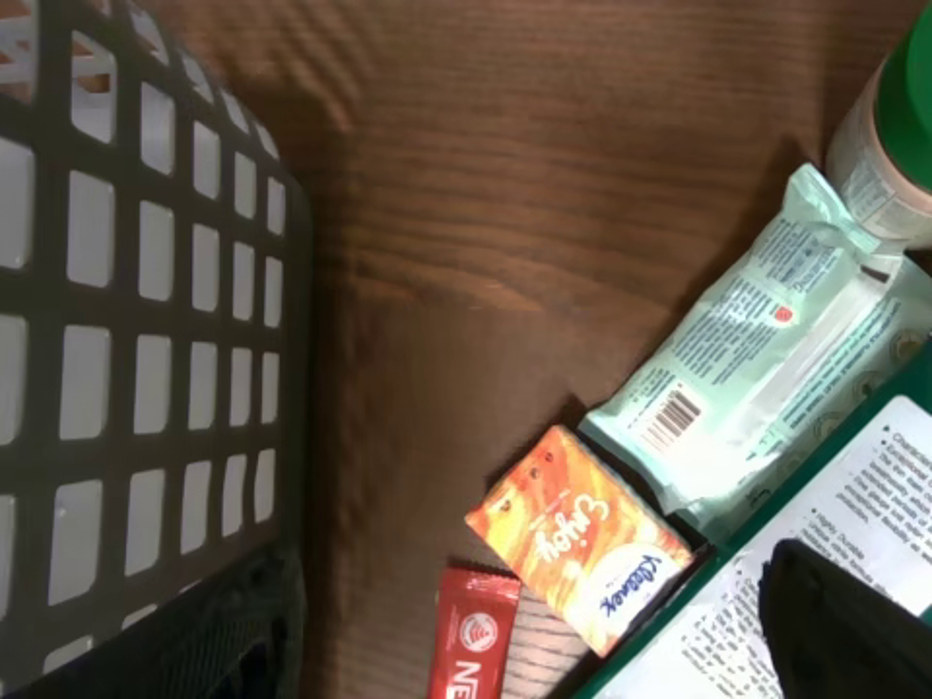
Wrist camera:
The packet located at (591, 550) and the red pack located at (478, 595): which one is farther from the gripper's fingertips? Answer: the red pack
Quick check: if the gripper pushes 0.077 m straight ahead, do the fingertips go beyond the barcode? Answer: nope
Would a person carrying the red pack over to the barcode have to move it toward the right or the left side of the photo? Answer: right
